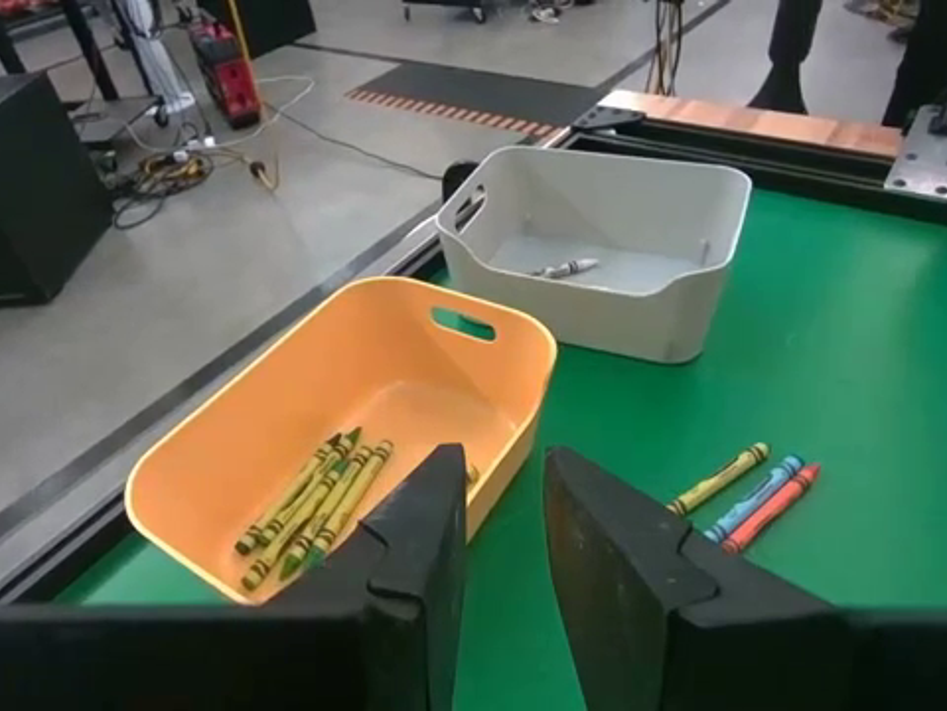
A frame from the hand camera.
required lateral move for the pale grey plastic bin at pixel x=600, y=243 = right
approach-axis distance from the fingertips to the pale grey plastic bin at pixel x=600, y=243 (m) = 0.434
